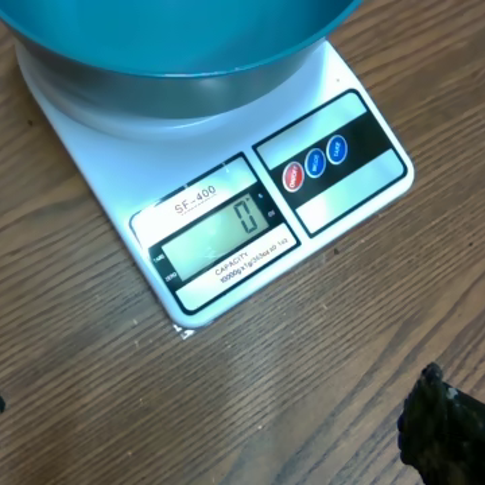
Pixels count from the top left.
**need to line the fingers up with the white scale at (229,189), which way, left or right?**
Right

**if the hand moves 30 centimeters straight ahead, does it still fall short of the white scale**
No

